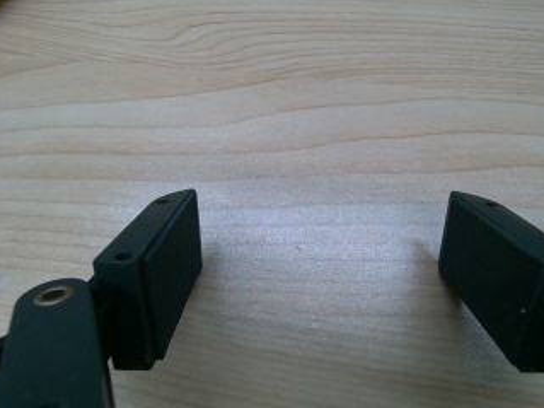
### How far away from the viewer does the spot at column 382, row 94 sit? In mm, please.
131 millimetres or so.

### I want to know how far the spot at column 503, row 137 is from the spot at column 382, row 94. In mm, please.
Approximately 43 millimetres.

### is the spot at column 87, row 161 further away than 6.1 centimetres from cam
yep

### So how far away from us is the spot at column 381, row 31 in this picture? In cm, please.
Maybe 14.8 centimetres.

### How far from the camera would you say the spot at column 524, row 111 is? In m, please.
Estimated at 0.125 metres.

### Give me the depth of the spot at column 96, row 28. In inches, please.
Somewhere near 6.1 inches.

